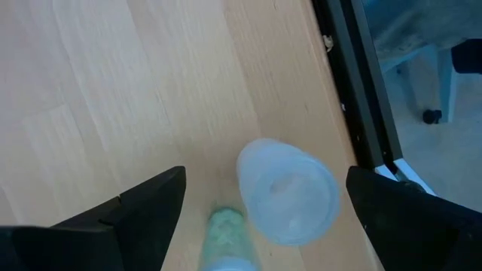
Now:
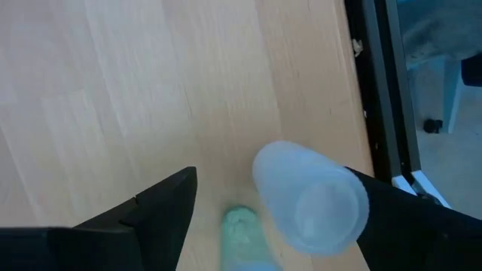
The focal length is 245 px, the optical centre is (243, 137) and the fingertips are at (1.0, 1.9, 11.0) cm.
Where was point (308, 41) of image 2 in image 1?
[278, 40]
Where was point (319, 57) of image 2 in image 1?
[291, 55]
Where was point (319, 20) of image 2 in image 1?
[287, 20]
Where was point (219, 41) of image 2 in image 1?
[190, 46]
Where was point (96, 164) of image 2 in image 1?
[79, 178]
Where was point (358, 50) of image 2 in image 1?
[329, 46]
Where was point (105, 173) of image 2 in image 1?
[88, 185]
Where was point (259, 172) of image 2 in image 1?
[240, 171]
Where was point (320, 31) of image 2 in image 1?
[289, 30]
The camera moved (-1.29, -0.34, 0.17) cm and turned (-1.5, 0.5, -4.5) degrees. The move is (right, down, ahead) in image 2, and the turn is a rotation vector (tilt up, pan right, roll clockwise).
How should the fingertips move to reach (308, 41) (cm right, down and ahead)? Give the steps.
Match in image 1: (278, 40)
Lens distortion: small
With the camera's turn undone = (278, 40) rotated by (1.5, -0.5, 4.5) degrees = (284, 36)
Disparity in x = 284 - 308 = -24 px
Pixels from centre = 284 - 243 = 41 px
Depth = (focal length × move right - pixels from centre × move ahead) / disparity = (245 × (-1.29) - 41 × 0.17) / (-24) = (-316.05 - 6.97) / (-24) = -323.02 / (-24) = 13.5 cm
Right of the camera = (x - centre x) × depth / focal length = (308 - 243) × 13.5 / 245 = 3.6 cm
Down from the camera = (y - centre y) × depth / focal length = (41 - 137) × 13.5 / 245 = -5.3 cm
From the fingertips = (right, down, depth) - fingertips = (3.6, -5.3, 13.5) - (1.0, 1.9, 11.0) = (2.6, -7.2, 2.5) cm
Would the fingertips close on that exact spot? no
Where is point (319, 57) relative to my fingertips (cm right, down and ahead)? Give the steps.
Match in image 1: (291, 55)
Lens distortion: small
With the camera's turn undone = (291, 55) rotated by (1.5, -0.5, 4.5) degrees = (296, 52)
Disparity in x = 296 - 319 = -23 px
Pixels from centre = 296 - 243 = 53 px
Depth = (focal length × move right - pixels from centre × move ahead) / disparity = (245 × (-1.29) - 53 × 0.17) / (-23) = (-316.05 - 9.01) / (-23) = -325.06 / (-23) = 14.1 cm
Right of the camera = (x - centre x) × depth / focal length = (319 - 243) × 14.1 / 245 = 4.4 cm
Down from the camera = (y - centre y) × depth / focal length = (57 - 137) × 14.1 / 245 = -4.6 cm
From the fingertips = (right, down, depth) - fingertips = (4.4, -4.6, 14.1) - (1.0, 1.9, 11.0) = (3.4, -6.5, 3.1) cm
Would the fingertips close on that exact spot? no
